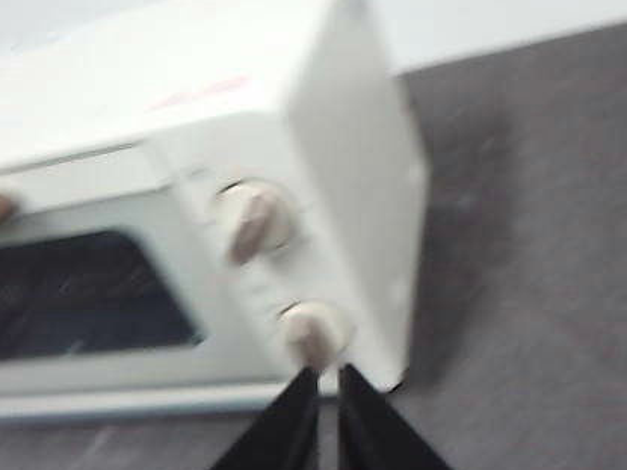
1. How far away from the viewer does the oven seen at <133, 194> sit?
308 millimetres
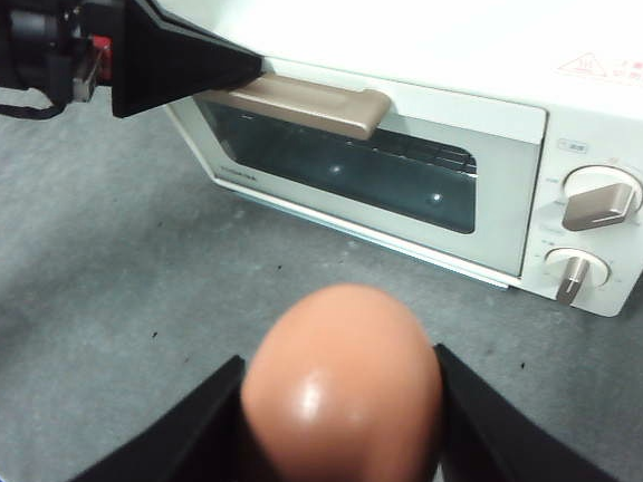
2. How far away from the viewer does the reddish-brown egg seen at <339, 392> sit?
86 millimetres
